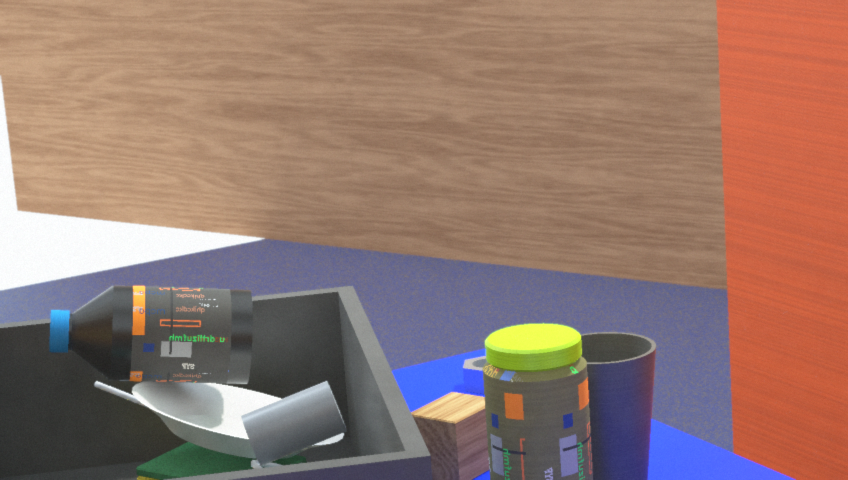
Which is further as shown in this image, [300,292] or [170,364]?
[300,292]

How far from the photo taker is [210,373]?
4.635 feet

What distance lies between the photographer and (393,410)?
4.039 ft

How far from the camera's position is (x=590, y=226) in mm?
5519

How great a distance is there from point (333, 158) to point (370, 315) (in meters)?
0.85

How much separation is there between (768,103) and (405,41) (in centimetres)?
400.6

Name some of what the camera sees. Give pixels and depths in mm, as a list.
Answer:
- block [455,436]: 1421 mm
- jar [537,404]: 1285 mm

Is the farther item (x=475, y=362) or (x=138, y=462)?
(x=475, y=362)

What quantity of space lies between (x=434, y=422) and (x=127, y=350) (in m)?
0.23

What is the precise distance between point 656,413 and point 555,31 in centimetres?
143.7

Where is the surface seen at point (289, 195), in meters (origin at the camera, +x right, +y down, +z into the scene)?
(-0.416, -0.138, 6.166)

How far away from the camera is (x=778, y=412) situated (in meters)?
1.86

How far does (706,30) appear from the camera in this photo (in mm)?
5160

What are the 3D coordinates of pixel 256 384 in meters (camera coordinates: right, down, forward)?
(-0.128, 0.111, 1.525)

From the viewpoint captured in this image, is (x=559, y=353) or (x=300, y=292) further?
(x=300, y=292)

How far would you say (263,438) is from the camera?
1293mm

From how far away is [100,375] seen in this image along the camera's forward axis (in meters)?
1.51

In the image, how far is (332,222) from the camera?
6086 millimetres
